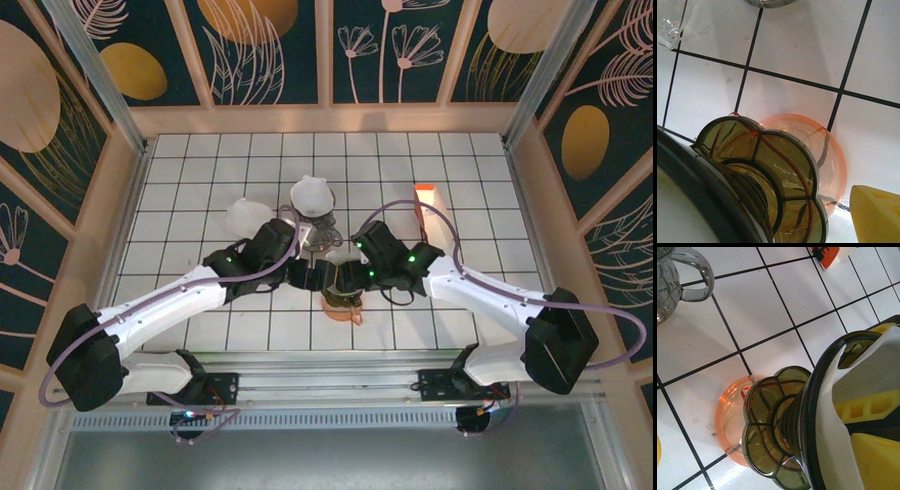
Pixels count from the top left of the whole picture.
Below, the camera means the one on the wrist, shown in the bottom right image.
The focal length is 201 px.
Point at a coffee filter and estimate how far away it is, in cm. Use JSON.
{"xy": [833, 414], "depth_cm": 7.7}
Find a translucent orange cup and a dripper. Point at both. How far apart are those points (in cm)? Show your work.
Translucent orange cup: at (729, 419), depth ≈ 23.0 cm
Dripper: at (775, 424), depth ≈ 15.6 cm
Difference across the image ≈ 4.6 cm
Depth difference = 23.0 − 15.6 = 7.4 cm
Straight-line distance = √(difference across the image² + depth difference²) = √(4.6² + 7.4²) = 8.7 cm
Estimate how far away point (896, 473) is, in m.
0.064
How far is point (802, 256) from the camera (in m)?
0.331
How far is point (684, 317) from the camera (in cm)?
23.2
